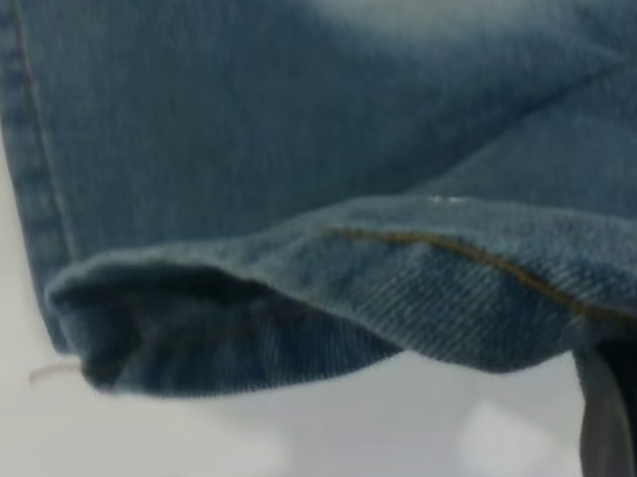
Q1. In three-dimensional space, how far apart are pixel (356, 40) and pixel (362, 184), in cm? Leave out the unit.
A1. 6.0

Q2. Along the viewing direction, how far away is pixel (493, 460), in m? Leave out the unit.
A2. 0.331

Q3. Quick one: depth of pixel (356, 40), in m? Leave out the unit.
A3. 0.346

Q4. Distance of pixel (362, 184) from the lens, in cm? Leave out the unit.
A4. 33.7

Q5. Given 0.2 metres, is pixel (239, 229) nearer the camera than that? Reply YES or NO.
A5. NO

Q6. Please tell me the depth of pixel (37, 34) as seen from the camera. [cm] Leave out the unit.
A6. 35.2

